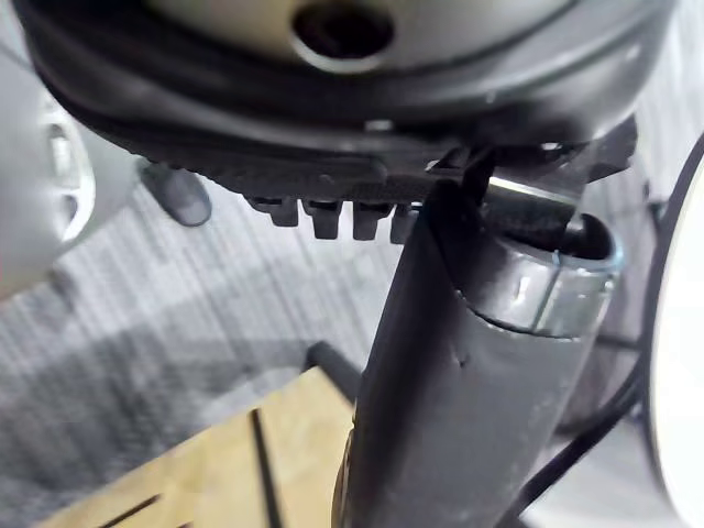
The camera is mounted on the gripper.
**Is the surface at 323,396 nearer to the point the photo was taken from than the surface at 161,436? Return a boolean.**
True

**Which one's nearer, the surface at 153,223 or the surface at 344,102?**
surface at 344,102

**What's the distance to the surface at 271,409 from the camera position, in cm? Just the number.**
51.7

